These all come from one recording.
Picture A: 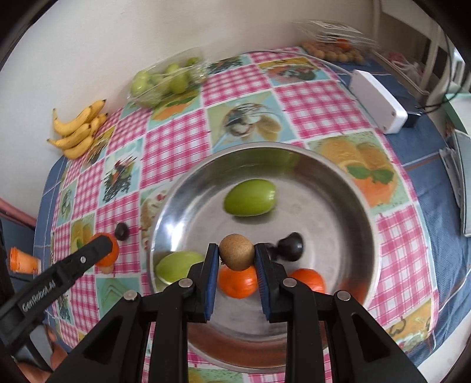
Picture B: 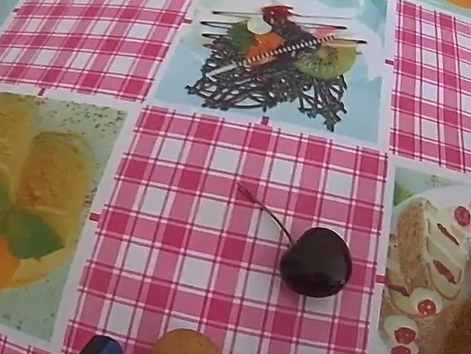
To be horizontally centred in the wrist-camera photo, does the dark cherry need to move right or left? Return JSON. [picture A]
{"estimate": "right"}
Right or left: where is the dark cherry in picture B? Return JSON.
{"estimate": "right"}
